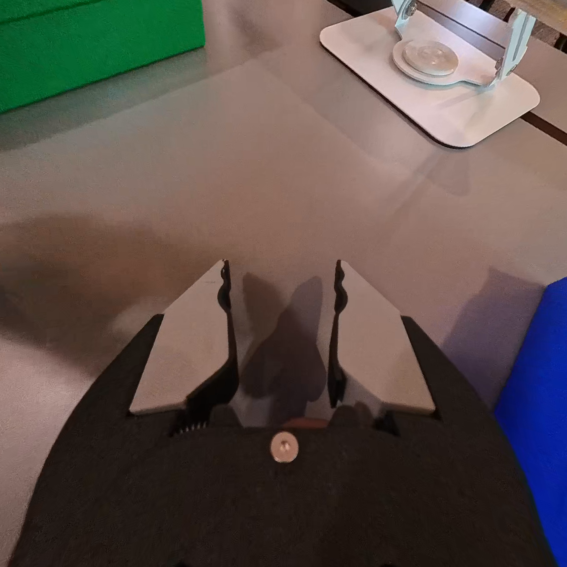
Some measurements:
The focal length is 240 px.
does the green box at x=92, y=46 sit closer to the lens than the surface at x=534, y=92 does
Return a boolean. -> True
At what distance from the camera does the table at x=276, y=184 appear? A rough figure will do. -> 20 cm
Length of the straight line joining the green box at x=92, y=46 and the table at x=276, y=184? A rough figure will do. -> 20 cm
Estimate the camera's range to the surface at x=438, y=299. A rough figure will do. -> 17 cm
quick q: the surface at x=372, y=423 farther from cam than the surface at x=200, y=207? Return a boolean. -> False
